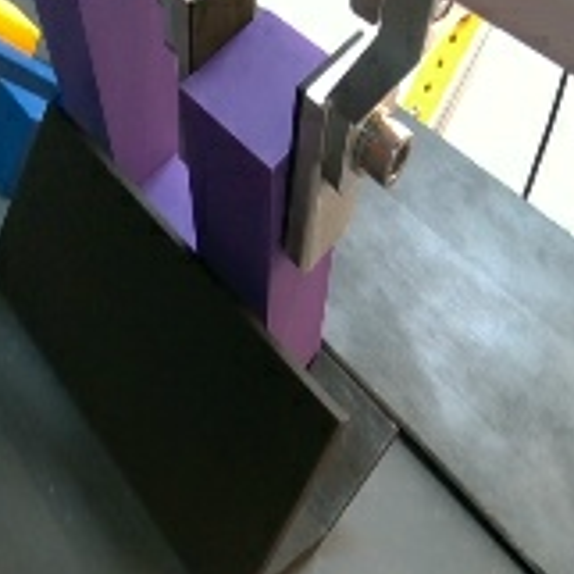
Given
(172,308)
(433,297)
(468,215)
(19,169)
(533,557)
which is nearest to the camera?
(172,308)

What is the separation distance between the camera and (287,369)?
0.432ft

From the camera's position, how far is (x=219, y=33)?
132 mm

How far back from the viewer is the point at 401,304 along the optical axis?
397 millimetres

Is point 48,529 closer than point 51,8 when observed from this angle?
Yes

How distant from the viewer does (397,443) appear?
1.127ft

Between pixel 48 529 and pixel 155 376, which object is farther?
pixel 155 376

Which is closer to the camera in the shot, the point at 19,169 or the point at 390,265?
the point at 19,169

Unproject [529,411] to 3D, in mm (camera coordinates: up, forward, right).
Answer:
(-59, 365, 150)

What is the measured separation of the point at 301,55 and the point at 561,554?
0.28 metres

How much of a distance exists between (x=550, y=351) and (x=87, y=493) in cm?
33.9

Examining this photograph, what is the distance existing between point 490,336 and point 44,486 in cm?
32.6

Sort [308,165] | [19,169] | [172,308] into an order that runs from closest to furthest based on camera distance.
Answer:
1. [308,165]
2. [172,308]
3. [19,169]

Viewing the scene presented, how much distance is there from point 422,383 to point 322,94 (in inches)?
11.01

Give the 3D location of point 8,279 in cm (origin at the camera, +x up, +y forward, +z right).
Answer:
(0.2, 17.4, -9.1)

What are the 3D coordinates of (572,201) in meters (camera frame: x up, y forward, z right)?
(0.056, 0.519, 0.249)

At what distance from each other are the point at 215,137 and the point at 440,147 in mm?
385

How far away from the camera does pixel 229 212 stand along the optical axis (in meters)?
0.14

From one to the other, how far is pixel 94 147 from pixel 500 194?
0.37 meters

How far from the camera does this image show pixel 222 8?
0.13 metres

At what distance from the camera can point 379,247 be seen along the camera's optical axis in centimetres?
42.0

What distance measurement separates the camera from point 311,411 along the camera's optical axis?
0.423 ft

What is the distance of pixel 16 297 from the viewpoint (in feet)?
0.56
